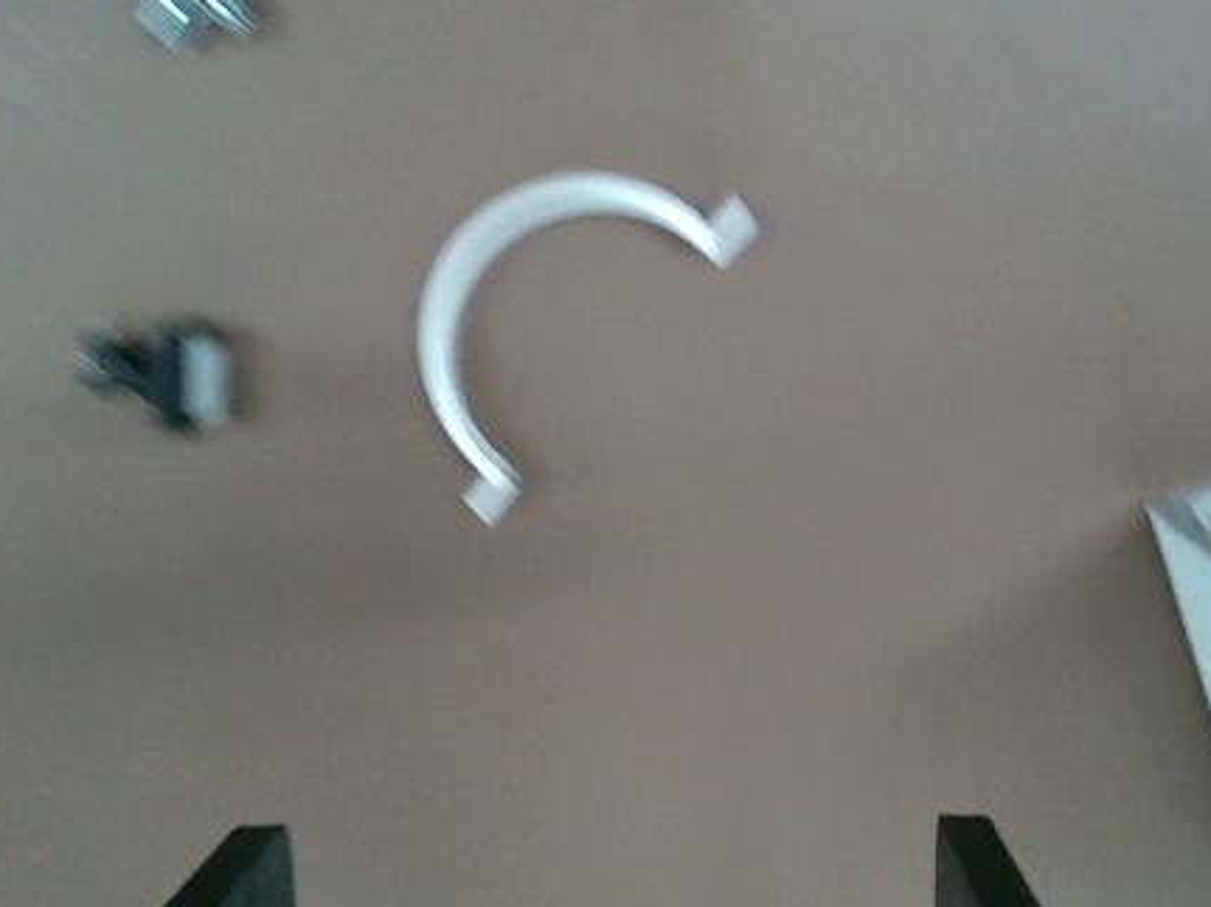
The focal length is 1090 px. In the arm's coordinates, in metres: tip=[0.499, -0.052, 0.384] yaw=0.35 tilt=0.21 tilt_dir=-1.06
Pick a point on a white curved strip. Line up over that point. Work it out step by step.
White curved strip: at (571, 195)
Going straight down, the gripper lands at: (638, 330)
Error right in the image ≈ -0.029 m
Error up in the image ≈ 0.066 m
Image right, in the arm's axes = (cos(yaw), sin(yaw)) = (cos(0.35), sin(0.35)) = (0.939, 0.343)
Image up, in the arm's axes = (-sin(yaw), cos(yaw)) = (-0.343, 0.939)
Move = error right * image right + error up * image up = -0.029 * (0.939, 0.343) + 0.066 * (-0.343, 0.939) = (-0.050, 0.052) m
New position = tip + move = (0.499, -0.052) + (-0.050, 0.052) = (0.449, 0.000) m
Distance to move = sqrt((-0.050)^2 + 0.052^2) = 0.072 m
Lined up already (within 0.02 m)? 0.072 >= 0.02, so no
